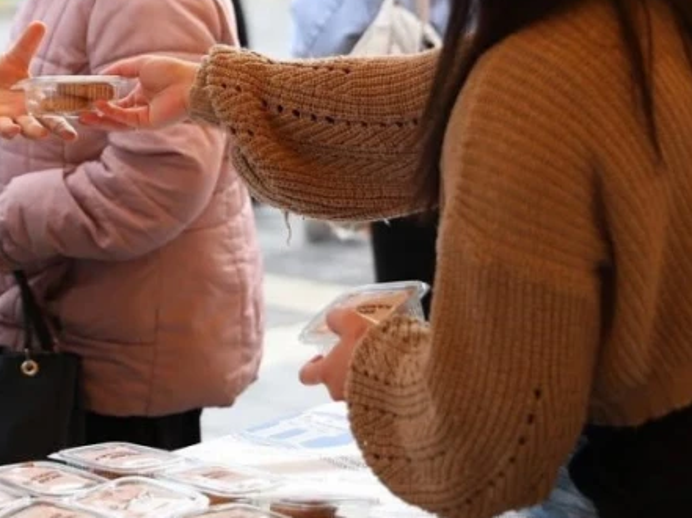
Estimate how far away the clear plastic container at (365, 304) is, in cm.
265.4
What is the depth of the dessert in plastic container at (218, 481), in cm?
277.0
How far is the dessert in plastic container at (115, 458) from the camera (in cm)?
283.4
